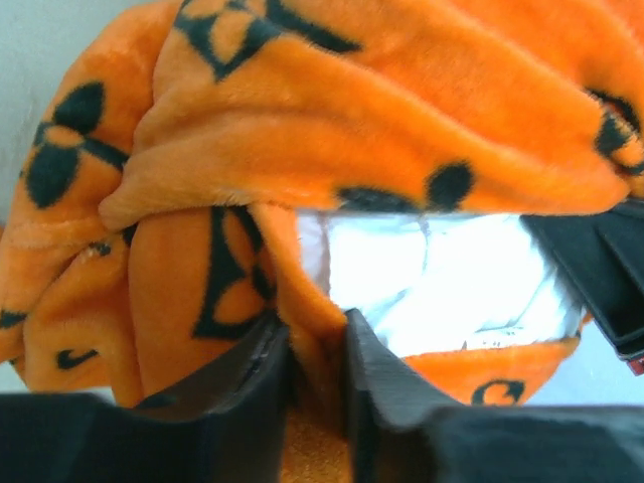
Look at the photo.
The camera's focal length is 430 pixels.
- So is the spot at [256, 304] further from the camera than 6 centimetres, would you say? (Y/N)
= Y
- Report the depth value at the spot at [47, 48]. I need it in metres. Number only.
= 0.22
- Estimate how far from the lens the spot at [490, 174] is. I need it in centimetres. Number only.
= 14
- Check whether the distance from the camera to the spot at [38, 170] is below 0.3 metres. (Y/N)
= Y
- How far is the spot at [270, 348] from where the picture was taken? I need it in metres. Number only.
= 0.10
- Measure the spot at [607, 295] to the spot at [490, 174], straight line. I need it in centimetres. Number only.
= 10
